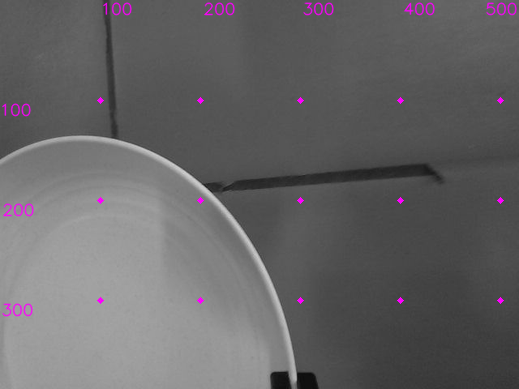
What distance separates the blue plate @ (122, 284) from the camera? about 18.7 centimeters
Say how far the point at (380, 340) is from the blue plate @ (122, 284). about 21.0 centimeters
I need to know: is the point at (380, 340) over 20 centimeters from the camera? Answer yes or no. yes
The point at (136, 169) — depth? about 18.1 centimeters
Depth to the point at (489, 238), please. about 28.2 centimeters
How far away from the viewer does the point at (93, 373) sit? about 19.0 centimeters
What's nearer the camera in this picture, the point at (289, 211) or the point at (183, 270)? the point at (183, 270)
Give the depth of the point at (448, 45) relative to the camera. about 29.2 centimeters
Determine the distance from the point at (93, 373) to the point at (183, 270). about 7.3 centimeters
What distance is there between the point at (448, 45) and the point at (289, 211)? about 18.2 centimeters
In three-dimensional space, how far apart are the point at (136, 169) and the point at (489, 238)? about 25.7 centimeters
